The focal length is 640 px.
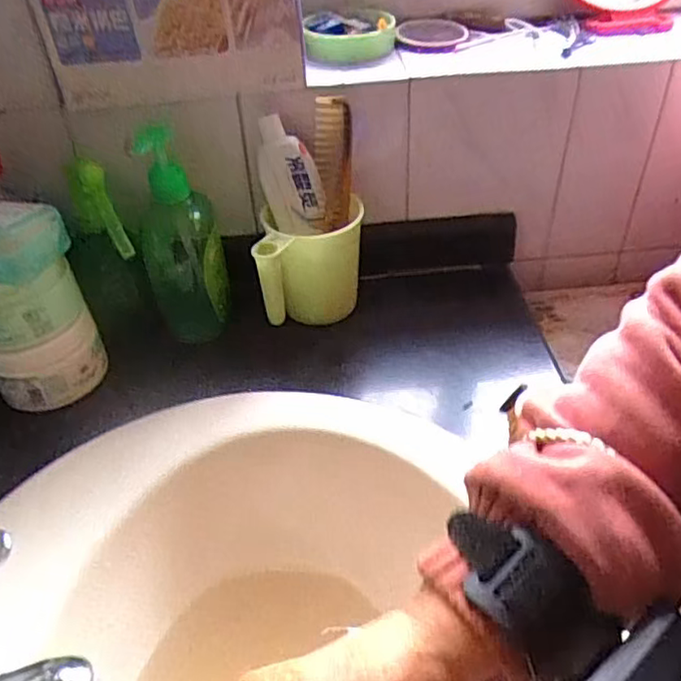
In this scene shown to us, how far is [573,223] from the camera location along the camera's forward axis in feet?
2.130

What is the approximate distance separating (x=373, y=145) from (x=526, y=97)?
0.452ft

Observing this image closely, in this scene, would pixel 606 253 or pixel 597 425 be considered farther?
pixel 606 253

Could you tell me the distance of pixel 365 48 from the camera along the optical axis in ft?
1.909

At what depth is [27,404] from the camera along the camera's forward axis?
0.516 metres

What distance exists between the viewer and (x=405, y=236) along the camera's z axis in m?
0.636

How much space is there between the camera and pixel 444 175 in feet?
1.973

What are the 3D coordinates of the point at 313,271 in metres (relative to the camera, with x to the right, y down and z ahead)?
(-0.023, -0.058, 0.538)

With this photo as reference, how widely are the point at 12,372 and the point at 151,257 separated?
14.0cm

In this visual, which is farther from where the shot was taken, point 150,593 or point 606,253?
point 606,253

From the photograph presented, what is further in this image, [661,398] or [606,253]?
[606,253]

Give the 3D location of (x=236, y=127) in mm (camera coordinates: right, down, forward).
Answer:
(-89, -182, 551)

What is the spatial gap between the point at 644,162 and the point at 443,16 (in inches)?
9.68

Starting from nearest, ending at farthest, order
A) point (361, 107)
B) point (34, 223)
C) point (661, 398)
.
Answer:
point (661, 398) < point (34, 223) < point (361, 107)

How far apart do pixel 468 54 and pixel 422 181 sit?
128 millimetres

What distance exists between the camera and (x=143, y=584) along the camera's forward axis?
17.79 inches

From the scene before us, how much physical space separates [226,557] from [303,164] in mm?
327

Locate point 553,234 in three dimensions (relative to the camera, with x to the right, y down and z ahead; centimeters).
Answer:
(21.6, -10.8, 65.5)

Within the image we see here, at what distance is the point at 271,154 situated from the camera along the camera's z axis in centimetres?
55.2

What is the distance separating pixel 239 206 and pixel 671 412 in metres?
0.434

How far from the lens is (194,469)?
18.56 inches

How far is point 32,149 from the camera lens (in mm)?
560

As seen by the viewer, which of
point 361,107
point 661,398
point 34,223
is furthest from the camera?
point 361,107
